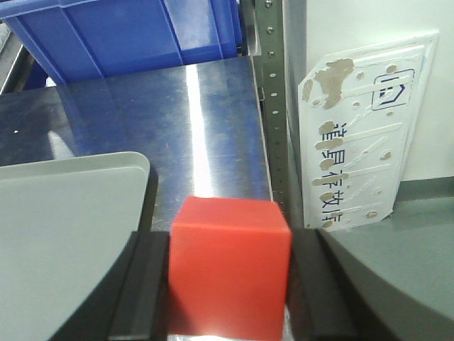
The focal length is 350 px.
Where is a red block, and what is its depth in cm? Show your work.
Pixel: (230, 243)
Endpoints: (169, 263), (287, 272)
Span in the image = √((287 − 169)² + (272 − 263)²) = 118 px
True span ≈ 3.3 cm
Depth = focal length × true span ÷ span in the image = 350 × 3.3 ÷ 118 = 9.8 cm
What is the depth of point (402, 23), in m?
0.724
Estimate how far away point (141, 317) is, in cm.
7.7
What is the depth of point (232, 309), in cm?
9.9
